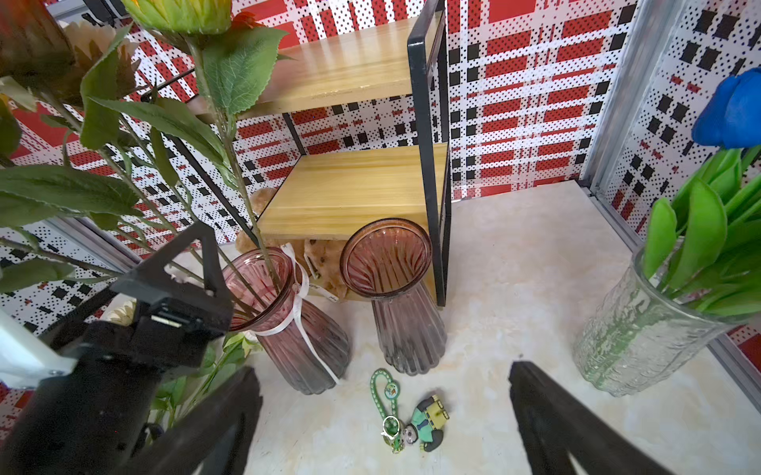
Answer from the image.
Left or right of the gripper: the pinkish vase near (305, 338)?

The pinkish vase near (305, 338)? left.

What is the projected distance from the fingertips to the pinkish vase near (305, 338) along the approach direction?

Something like 173 mm.

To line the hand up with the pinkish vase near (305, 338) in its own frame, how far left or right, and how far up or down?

Shift 97 mm to the left and 163 mm down.

